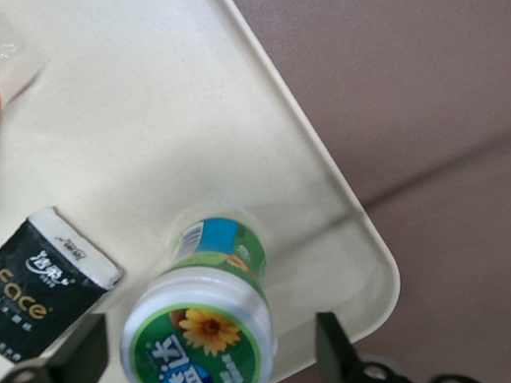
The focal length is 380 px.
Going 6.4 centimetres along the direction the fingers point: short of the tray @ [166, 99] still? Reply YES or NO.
NO
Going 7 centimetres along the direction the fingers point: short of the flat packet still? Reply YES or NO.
NO
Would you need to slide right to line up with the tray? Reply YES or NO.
NO
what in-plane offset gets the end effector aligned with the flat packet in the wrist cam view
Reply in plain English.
The move is 9.3 centimetres to the left and 0.2 centimetres up.
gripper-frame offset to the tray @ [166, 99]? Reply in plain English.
The fingertips will meet the tray @ [166, 99] after a gripper-frame move of 2.6 centimetres to the left, 9.3 centimetres up and 4.6 centimetres forward.
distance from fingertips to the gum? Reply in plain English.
I'd put it at 2.4 centimetres.
